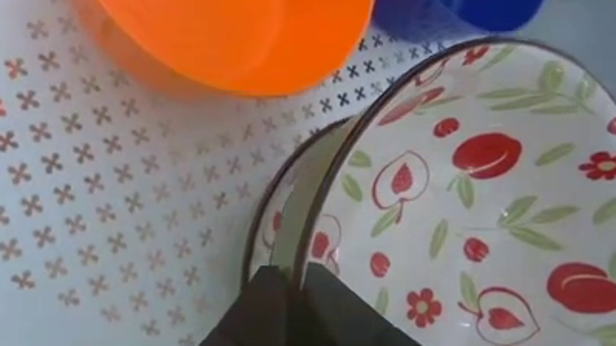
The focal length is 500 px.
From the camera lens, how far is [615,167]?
0.166 m

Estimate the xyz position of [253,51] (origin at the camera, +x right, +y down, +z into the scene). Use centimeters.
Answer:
(-2.3, -5.0, 21.1)

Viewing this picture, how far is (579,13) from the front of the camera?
92.56 inches

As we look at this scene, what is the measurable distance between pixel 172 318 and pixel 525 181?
0.424 feet

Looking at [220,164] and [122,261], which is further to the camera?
[220,164]

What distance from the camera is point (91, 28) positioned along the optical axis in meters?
0.167

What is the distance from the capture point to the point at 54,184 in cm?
15.8

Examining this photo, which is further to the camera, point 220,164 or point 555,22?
point 555,22

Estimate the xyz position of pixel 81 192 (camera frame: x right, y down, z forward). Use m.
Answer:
(-0.077, 0.006, 0.163)

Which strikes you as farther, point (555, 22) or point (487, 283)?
point (555, 22)

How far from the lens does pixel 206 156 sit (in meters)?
0.193

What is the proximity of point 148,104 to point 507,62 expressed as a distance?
0.387 feet

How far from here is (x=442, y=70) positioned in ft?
0.435

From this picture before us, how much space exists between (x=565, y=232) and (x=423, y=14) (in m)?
0.109

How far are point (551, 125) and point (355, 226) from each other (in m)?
0.067

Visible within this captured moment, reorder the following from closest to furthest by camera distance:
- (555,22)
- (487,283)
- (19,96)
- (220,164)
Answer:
(19,96), (487,283), (220,164), (555,22)

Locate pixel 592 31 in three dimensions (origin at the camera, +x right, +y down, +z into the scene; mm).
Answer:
(1218, -608, 2392)

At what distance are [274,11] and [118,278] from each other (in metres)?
0.129

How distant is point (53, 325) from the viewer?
15.1cm

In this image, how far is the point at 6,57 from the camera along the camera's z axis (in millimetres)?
155

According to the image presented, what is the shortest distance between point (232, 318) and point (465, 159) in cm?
11.4

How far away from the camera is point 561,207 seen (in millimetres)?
173

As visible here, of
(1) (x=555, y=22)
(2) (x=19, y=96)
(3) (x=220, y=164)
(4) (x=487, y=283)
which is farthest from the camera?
(1) (x=555, y=22)
